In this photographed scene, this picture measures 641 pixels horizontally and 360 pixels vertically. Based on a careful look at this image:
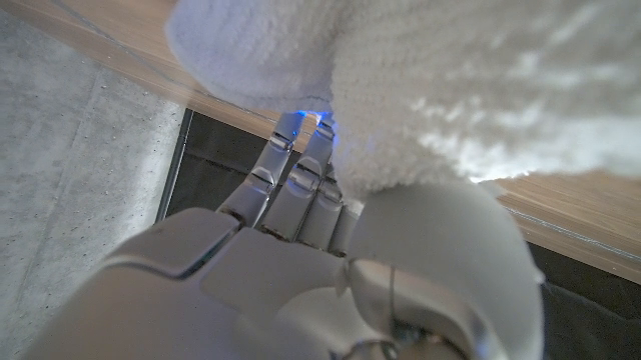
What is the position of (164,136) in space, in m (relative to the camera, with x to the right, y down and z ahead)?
(-0.443, -0.132, 0.618)

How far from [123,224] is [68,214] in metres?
0.14

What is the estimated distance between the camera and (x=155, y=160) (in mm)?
619

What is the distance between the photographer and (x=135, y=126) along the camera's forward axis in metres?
0.53

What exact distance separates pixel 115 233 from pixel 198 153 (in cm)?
27.7

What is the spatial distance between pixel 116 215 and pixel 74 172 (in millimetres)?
150

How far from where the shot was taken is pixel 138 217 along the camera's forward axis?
625 mm

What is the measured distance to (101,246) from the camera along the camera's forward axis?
552mm

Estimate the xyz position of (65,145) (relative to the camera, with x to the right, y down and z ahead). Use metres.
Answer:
(-0.482, -0.073, 0.415)

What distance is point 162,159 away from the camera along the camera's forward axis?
2.092ft

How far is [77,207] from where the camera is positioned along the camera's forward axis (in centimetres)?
46.9

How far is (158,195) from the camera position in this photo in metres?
0.65

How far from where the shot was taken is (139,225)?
640mm

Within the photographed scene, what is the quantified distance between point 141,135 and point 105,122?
0.284ft

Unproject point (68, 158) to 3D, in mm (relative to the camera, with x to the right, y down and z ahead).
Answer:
(-491, -52, 427)

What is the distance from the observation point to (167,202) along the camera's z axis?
614mm

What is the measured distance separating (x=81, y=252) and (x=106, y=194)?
133mm
